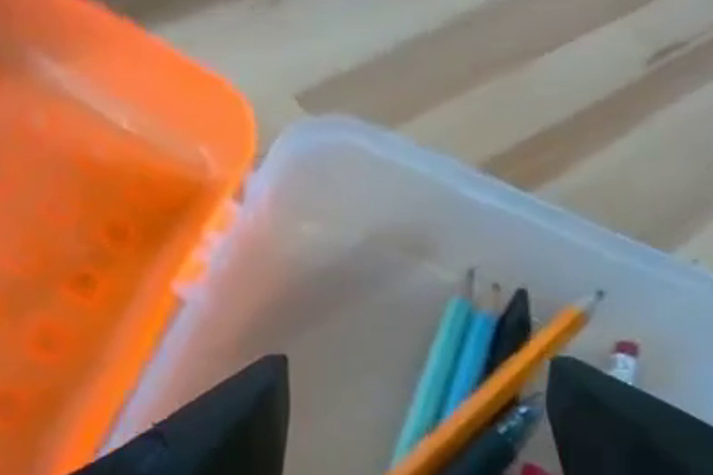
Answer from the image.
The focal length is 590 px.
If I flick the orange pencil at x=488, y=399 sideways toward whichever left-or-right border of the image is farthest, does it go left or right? left
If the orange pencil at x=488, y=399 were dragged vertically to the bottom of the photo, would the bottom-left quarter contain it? no
